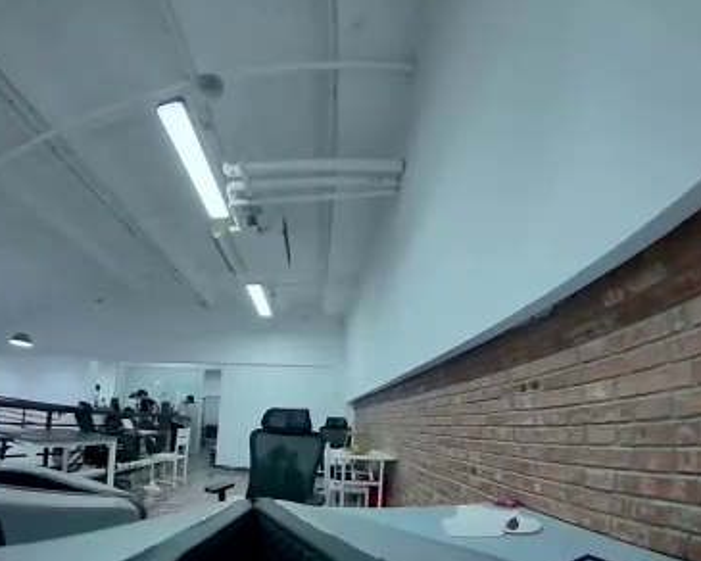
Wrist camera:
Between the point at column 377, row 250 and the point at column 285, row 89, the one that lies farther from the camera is the point at column 377, row 250.
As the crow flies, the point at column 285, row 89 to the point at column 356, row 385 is 355 cm.
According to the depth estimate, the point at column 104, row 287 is 390 cm from the camera.
